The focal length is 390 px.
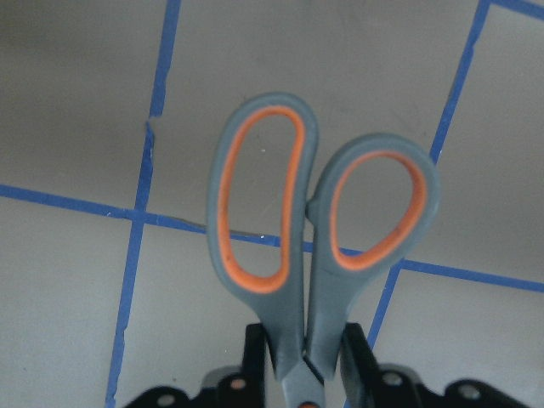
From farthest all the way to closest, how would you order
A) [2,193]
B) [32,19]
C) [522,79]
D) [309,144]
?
[522,79]
[2,193]
[32,19]
[309,144]

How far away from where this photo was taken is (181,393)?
10.8 cm

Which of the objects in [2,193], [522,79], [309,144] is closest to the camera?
[309,144]

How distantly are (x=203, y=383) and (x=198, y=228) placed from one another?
230 mm

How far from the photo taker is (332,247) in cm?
13.7

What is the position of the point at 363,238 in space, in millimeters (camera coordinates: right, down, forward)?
(83, 30, 363)

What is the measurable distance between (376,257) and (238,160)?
209 mm

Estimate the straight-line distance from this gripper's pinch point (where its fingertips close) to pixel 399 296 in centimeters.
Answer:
25.1

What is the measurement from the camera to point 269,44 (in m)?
0.309

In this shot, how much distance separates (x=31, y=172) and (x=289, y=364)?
10.76 inches

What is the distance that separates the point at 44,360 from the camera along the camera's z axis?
1.183 feet

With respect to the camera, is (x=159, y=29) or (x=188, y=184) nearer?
(x=159, y=29)

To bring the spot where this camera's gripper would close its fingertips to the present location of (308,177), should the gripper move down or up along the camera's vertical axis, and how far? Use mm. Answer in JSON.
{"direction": "up", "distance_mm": 68}

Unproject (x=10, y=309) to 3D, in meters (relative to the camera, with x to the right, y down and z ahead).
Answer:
(-0.230, 0.091, 0.344)

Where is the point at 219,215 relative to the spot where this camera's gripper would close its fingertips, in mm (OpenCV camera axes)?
(-51, -51, 127)

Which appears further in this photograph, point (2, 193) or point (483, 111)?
point (483, 111)

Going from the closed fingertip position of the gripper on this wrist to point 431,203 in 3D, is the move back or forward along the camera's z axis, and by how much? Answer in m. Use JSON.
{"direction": "forward", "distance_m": 0.119}

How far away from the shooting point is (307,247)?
0.338 metres

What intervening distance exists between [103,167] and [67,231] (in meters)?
0.064

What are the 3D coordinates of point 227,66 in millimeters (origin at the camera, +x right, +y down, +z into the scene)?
(-36, -109, 310)

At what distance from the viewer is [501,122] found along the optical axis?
1.137 feet

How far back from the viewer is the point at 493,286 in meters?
0.393

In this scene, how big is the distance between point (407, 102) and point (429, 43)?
4.9cm

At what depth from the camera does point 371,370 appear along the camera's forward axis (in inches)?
4.73

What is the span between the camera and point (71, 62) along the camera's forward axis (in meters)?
0.297

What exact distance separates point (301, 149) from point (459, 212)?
0.281m

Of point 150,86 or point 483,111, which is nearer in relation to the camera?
point 150,86
